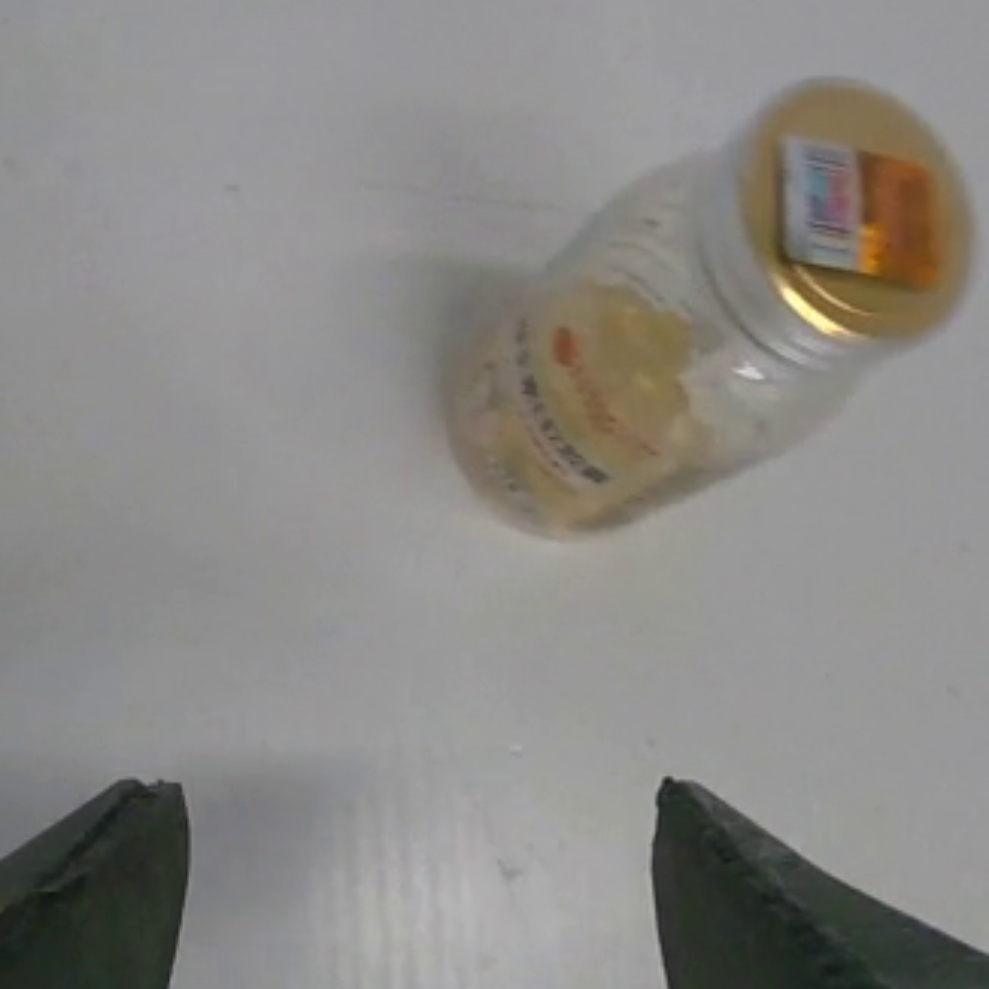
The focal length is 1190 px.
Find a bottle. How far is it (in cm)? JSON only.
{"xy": [720, 307], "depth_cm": 16.6}
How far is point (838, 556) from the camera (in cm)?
26.9
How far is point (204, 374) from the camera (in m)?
0.224
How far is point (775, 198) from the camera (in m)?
0.156
